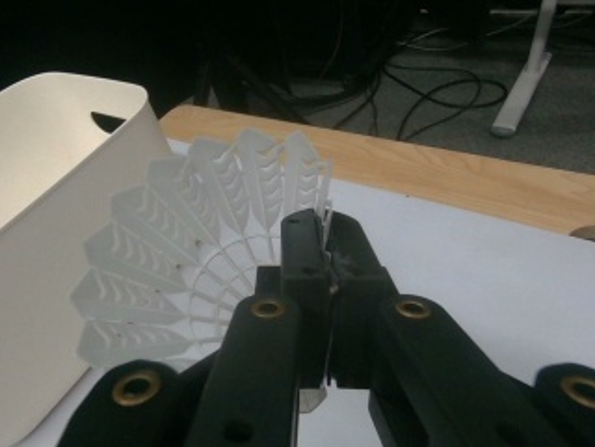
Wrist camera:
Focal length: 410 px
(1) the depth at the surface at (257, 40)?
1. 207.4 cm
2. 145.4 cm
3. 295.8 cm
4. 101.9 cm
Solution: 2
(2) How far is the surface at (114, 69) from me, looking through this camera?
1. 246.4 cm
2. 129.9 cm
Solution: 2
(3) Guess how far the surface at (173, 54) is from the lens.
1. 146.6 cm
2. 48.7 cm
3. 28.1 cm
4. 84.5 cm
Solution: 1
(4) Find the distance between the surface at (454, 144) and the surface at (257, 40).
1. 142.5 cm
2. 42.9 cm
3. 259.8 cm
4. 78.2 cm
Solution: 4
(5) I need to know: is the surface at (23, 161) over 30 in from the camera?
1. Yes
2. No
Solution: 2
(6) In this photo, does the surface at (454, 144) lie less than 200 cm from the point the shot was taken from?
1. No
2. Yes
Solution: 2
